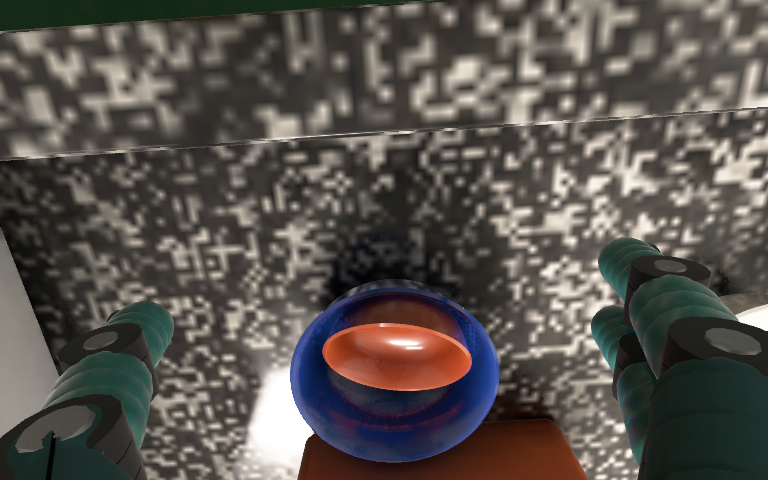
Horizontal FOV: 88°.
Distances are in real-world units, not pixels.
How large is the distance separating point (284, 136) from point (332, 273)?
98mm

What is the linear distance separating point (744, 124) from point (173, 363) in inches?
12.96

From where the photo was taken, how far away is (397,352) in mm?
220

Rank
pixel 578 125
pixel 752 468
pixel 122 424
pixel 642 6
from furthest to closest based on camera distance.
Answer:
pixel 578 125, pixel 642 6, pixel 122 424, pixel 752 468

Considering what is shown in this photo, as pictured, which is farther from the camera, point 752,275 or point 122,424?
point 752,275

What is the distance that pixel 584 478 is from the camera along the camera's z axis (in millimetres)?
209

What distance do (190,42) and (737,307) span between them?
0.842ft

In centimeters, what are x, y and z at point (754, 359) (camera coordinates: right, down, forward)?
(5.7, 1.8, 6.2)

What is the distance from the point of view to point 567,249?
0.704 ft

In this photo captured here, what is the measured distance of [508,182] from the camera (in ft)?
0.665

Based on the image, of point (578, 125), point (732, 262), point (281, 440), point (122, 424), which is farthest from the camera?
point (281, 440)

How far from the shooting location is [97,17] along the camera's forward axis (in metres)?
0.983

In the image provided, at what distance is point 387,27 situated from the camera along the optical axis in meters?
0.126

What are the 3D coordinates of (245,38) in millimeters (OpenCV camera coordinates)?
(-44, -64, 127)

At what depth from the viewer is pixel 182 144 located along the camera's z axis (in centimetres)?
13.7

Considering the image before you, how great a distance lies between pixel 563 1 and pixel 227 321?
21.5 cm

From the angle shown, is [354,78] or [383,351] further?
[383,351]

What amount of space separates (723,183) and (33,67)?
29.7cm

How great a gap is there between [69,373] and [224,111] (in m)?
0.087

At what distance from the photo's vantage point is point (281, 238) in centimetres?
21.2

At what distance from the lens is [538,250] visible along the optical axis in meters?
0.215

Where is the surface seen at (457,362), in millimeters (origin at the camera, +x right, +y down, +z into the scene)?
(36, 60, 196)

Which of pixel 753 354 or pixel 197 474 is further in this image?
pixel 197 474
